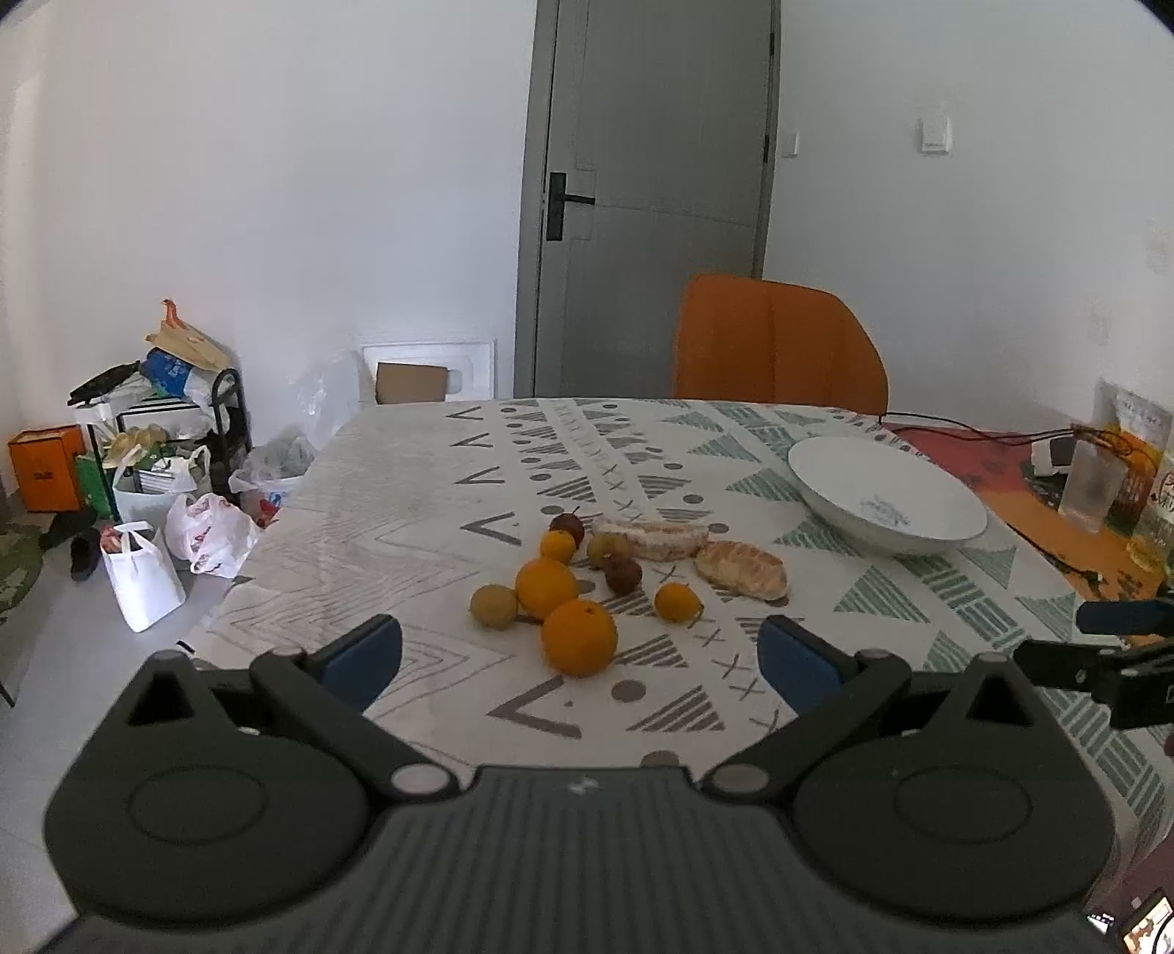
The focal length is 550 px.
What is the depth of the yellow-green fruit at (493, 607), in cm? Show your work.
Actual size ≈ 2.8 cm
Edge pixels: (469, 607), (517, 607)
Size in pixels = 517 - 469 = 48 px
Depth = focal length * actual size / size in pixels = 550 * 2.8 / 48 = 32.1 cm
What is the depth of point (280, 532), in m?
0.379
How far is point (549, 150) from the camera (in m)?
1.540
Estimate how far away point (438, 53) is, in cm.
130.8
